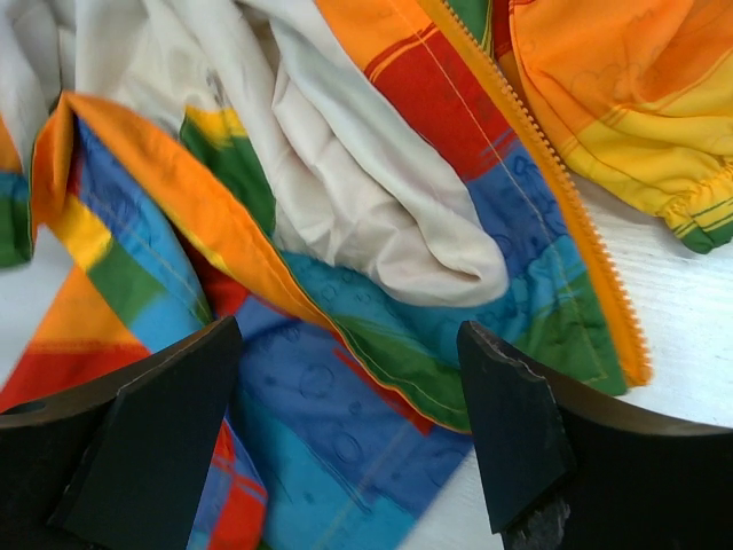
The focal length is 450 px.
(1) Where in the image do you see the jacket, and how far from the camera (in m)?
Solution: <344, 172>, 0.190 meters
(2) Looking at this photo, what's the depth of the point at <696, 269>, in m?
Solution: 0.164 meters
